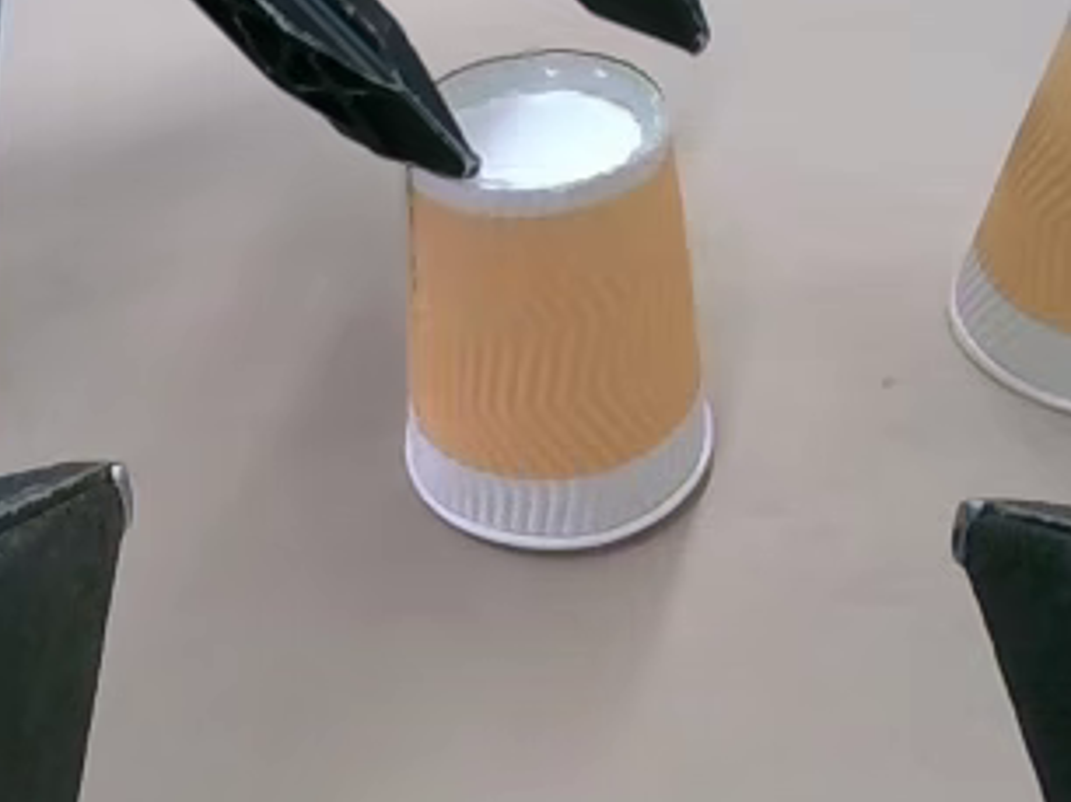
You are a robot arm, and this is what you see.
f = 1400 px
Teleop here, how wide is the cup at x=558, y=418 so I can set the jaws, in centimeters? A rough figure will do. 6 cm
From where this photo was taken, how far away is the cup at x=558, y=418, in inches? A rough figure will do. 11 in
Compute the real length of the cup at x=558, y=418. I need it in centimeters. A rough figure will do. 10 cm
